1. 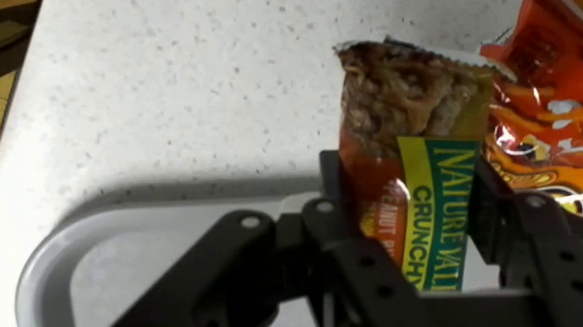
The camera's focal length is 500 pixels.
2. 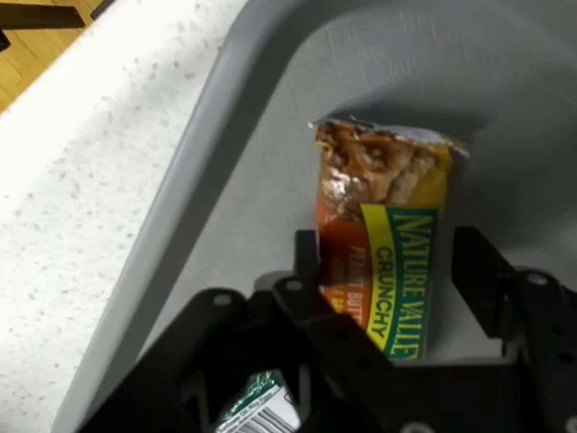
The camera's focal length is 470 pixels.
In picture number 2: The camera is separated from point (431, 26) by 0.150 meters.
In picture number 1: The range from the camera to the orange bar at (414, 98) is 0.138 meters.
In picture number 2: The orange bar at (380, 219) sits 0.147 meters from the camera.
